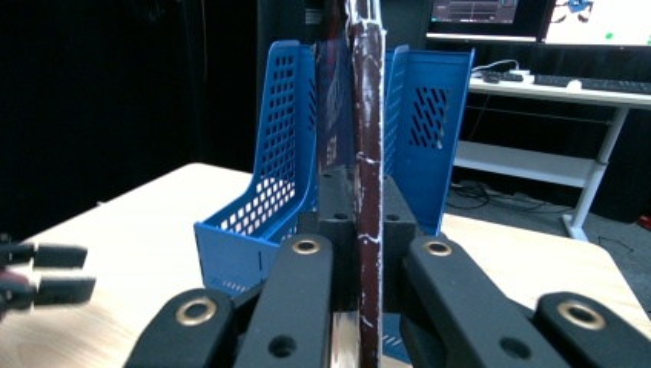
closer to camera: point (538,146) or point (461,255)? Point (461,255)
closer to camera: point (621,89) or point (40,83)? Point (40,83)
closer to camera: point (330,272) or point (610,206)? Point (330,272)
In this picture, how far from the camera is point (608,31)? 1.38 metres
Using depth, how far is point (608,31) from point (330,272)? 1.89 metres
